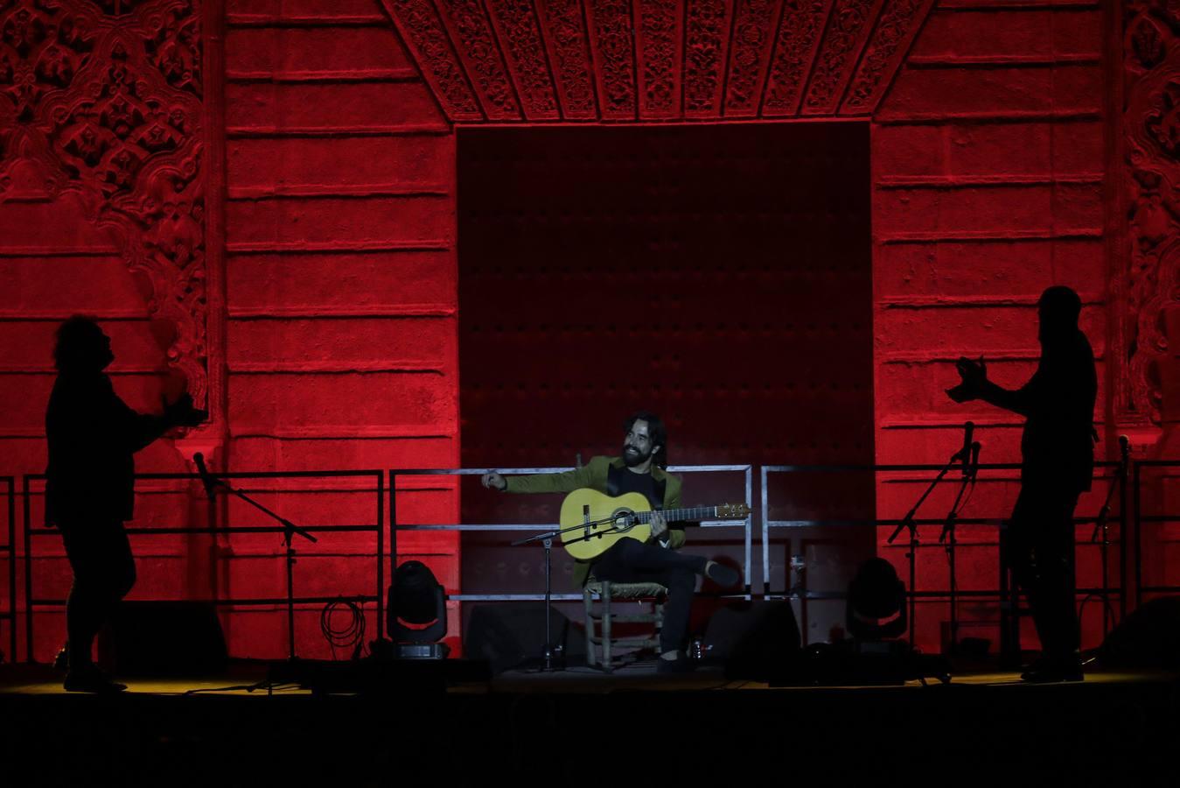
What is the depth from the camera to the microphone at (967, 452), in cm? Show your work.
Edge pixels: (973, 422), (963, 475)
Real size across the line of sight ~ 26.9 cm
Size in the image = sqrt((973 - 963)**2 + (475 - 422)**2) = 54 px
Focal length ~ 2750 px
Depth = focal length * real size / size in the image = 2750 * 26.9 / 54 = 1369.9 cm
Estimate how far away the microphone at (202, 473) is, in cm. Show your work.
Edge pixels: (195, 452), (214, 499)
Real size across the line of sight ~ 26.5 cm
Size in the image = sqrt((214 - 195)**2 + (499 - 452)**2) = 51 px
Depth = focal length * real size / size in the image = 2750 * 26.5 / 51 = 1428.9 cm
